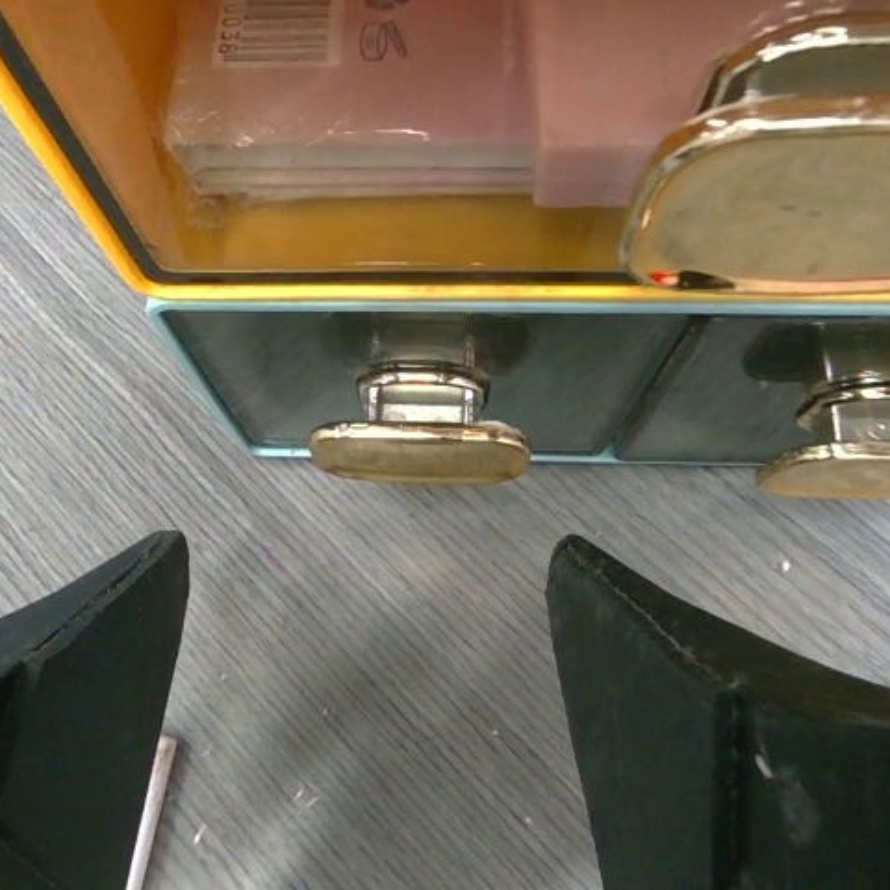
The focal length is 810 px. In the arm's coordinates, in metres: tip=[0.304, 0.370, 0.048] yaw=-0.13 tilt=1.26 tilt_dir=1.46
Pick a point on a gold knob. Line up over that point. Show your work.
Gold knob: at (423, 440)
Where the gripper would land: (372, 588)
Gap right in the picture ≈ 0.012 m
Gap up in the picture ≈ 0.011 m
Picture right, in the arm's axes = (cos(yaw), sin(yaw)) = (cos(-0.13), sin(-0.13)) = (0.992, -0.130)
Picture up, in the arm's axes = (-sin(yaw), cos(yaw)) = (0.130, 0.992)
Move = gap right * picture right + gap up * picture up = 0.012 * (0.992, -0.130) + 0.011 * (0.130, 0.992) = (0.013, 0.009) m
Target = tip + move = (0.304, 0.370) + (0.013, 0.009) = (0.317, 0.379) m
Length of the move = sqrt(0.013^2 + 0.009^2) = 0.016 m
Lined up before the move (within 0.02 m)? 0.016 < 0.02, so yes
